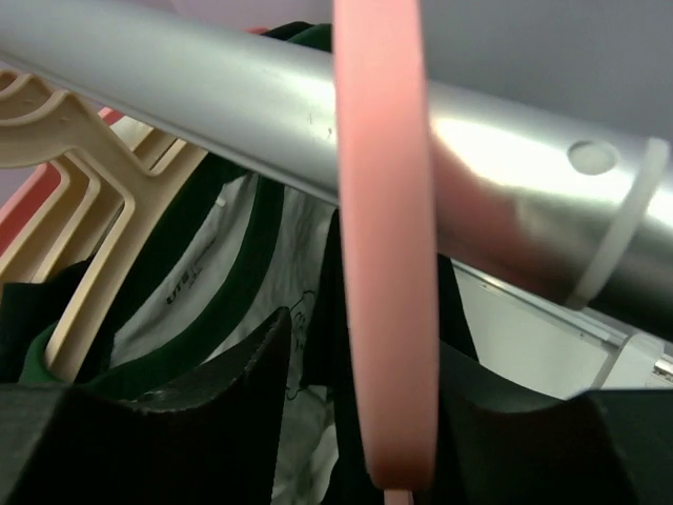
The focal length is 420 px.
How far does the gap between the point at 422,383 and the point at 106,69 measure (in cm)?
12.2

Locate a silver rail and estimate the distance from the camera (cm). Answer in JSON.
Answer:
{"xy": [211, 95], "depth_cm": 10.7}

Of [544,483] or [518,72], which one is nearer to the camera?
[544,483]

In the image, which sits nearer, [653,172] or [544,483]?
[544,483]

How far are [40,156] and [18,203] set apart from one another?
74 millimetres

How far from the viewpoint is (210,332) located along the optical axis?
9.71 inches

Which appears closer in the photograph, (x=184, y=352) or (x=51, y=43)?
(x=51, y=43)

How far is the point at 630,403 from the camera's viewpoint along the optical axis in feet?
0.11

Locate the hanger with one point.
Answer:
(384, 264)

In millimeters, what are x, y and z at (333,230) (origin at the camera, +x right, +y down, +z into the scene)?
(-9, -24, 351)

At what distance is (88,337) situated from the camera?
0.18 metres

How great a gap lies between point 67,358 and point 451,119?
176mm

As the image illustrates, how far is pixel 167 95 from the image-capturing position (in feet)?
0.37

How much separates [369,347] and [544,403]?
0.102 feet

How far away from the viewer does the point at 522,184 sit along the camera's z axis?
81mm

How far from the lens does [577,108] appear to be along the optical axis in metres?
0.29

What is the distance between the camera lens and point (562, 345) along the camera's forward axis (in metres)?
0.43

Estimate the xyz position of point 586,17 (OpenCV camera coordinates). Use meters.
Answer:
(0.140, -0.140, 0.237)

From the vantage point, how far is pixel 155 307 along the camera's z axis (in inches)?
8.60
